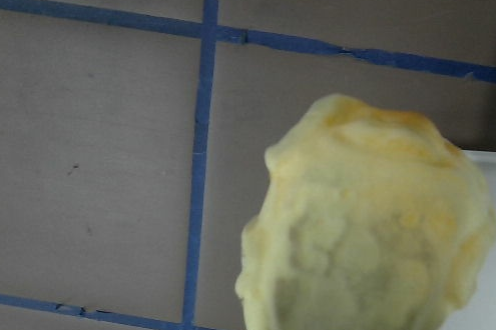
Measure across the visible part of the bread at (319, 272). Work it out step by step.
Real size ~ 6.4 cm
Edges: (242, 250), (452, 312)
Size in pixels = sqrt((452 - 242)**2 + (312 - 250)**2) = 219 px
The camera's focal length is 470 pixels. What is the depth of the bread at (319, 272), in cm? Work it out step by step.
Depth = focal length * real size / size in pixels = 470 * 6.4 / 219 = 13.7 cm
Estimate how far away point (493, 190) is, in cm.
33.1
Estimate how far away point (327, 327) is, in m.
0.13
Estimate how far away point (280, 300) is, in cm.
13.4
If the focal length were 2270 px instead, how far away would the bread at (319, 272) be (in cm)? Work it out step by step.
Depth = focal length * real size / size in pixels = 2270 * 6.4 / 219 = 66.3 cm
